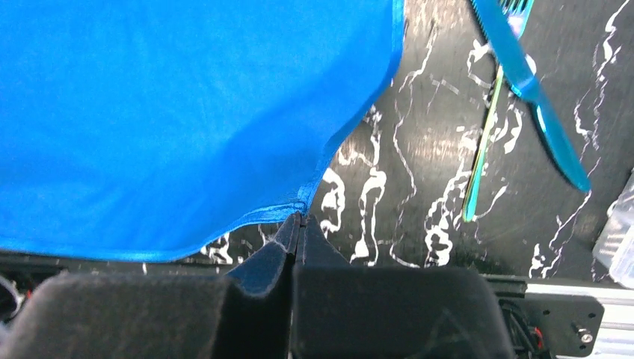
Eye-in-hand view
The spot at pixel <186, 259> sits 37.2 cm from the camera.
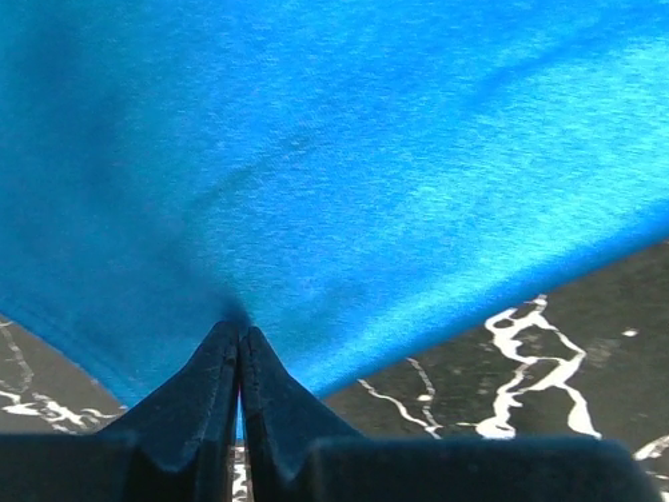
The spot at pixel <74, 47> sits 9.7 cm from the camera.
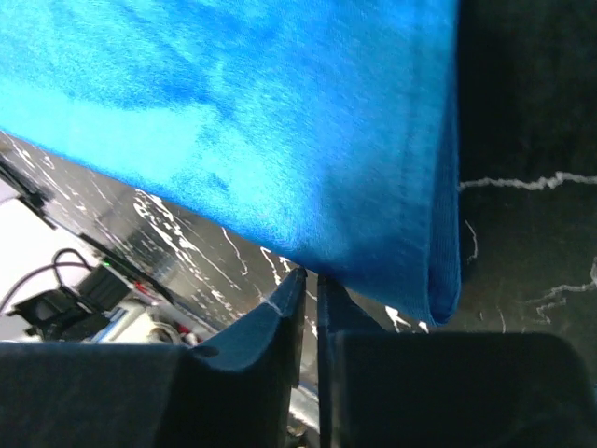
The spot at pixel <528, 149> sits 6.7 cm from the camera.
